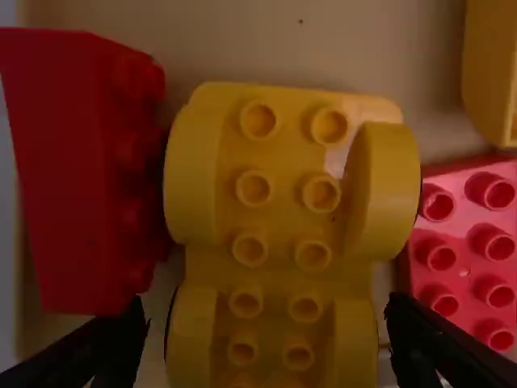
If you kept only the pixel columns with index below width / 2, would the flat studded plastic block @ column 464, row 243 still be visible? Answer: No.
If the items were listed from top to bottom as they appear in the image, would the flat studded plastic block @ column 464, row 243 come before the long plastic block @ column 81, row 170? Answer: No.
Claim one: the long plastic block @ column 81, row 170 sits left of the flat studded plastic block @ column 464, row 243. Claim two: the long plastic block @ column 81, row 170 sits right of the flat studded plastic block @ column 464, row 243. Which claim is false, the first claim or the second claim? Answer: The second claim.
